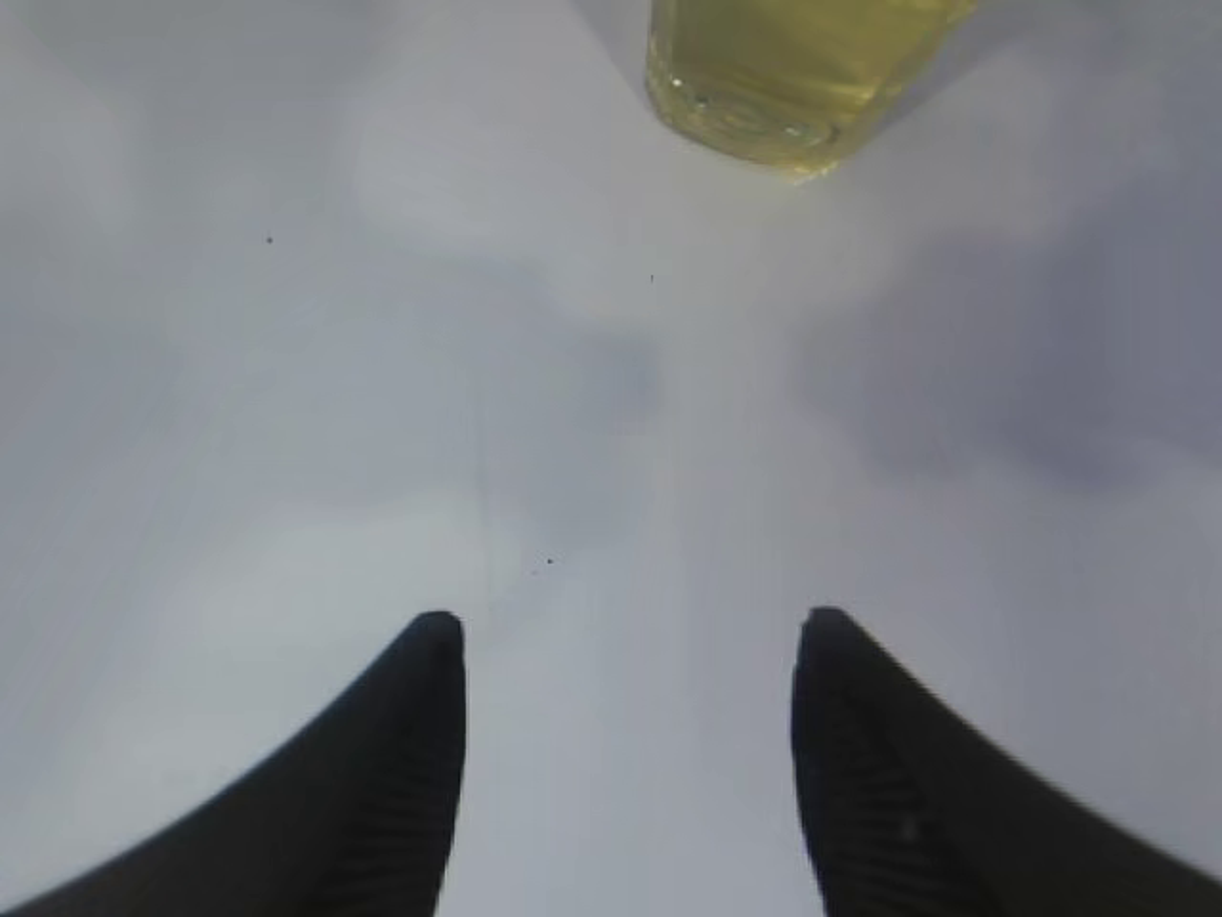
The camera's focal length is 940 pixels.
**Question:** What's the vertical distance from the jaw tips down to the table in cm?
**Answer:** Around 13.3 cm

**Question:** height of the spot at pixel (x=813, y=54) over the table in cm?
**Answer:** Around 6.4 cm

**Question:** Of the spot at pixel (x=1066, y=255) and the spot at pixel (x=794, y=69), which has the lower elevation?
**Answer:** The spot at pixel (x=1066, y=255)

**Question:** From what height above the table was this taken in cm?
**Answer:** Around 25.4 cm

